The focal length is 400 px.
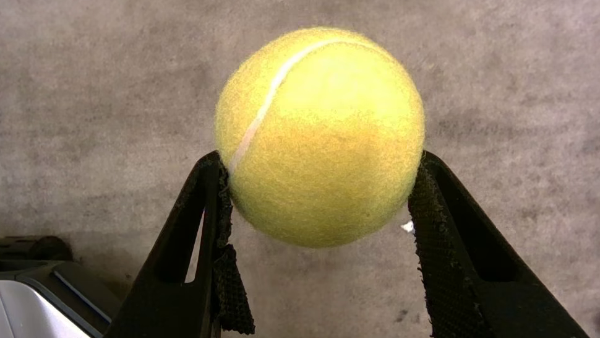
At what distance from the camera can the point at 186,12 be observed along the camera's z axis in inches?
21.68

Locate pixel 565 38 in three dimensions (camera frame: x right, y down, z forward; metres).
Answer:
(0.366, -0.180, 0.574)

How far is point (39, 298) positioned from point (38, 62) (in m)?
0.377

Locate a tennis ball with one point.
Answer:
[318,136]

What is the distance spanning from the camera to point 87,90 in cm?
54.4

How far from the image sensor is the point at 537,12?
572 mm

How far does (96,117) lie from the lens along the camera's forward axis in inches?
21.44

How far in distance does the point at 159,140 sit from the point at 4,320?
0.965 feet

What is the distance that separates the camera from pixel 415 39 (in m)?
0.564

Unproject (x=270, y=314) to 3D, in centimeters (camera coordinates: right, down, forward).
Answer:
(-4.1, 19.8, 54.8)

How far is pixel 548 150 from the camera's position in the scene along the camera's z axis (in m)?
0.574

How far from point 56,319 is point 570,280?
24.82 inches

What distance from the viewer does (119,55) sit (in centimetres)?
54.7

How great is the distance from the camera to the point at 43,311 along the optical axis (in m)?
0.308

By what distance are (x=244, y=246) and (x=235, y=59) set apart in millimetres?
257
